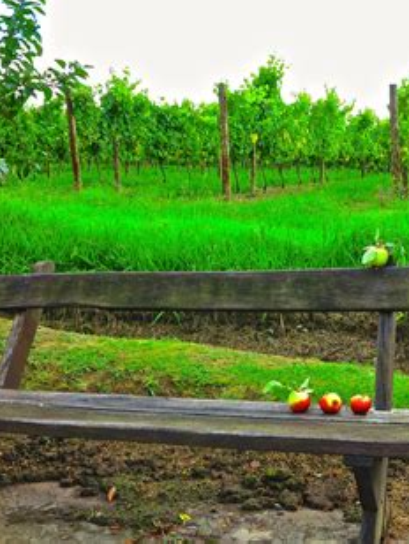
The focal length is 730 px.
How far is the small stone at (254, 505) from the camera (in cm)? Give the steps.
Edge pixels: (240, 504), (263, 504)
Real size ≈ 9.3 cm
Size in pixels = 263 − 240 = 23 px
Depth = focal length × real size ÷ size in pixels = 730 × 9.3 ÷ 23 = 295.2 cm
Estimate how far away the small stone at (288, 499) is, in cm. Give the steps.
Edge pixels: (278, 500), (301, 500)
Real size ≈ 9.4 cm
Size in pixels = 301 − 278 = 23 px
Depth = focal length × real size ÷ size in pixels = 730 × 9.4 ÷ 23 = 298.3 cm
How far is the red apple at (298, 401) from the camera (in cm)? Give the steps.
Edge pixels: (300, 389), (300, 413)
Real size ≈ 8.9 cm
Size in pixels = 413 − 389 = 24 px
Depth = focal length × real size ÷ size in pixels = 730 × 8.9 ÷ 24 = 270.7 cm
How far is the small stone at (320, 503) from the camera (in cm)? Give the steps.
Edge pixels: (303, 500), (334, 504)
Real size ≈ 12.8 cm
Size in pixels = √((334 − 303)² + (504 − 500)²) = 31 px
Depth = focal length × real size ÷ size in pixels = 730 × 12.8 ÷ 31 = 301.4 cm
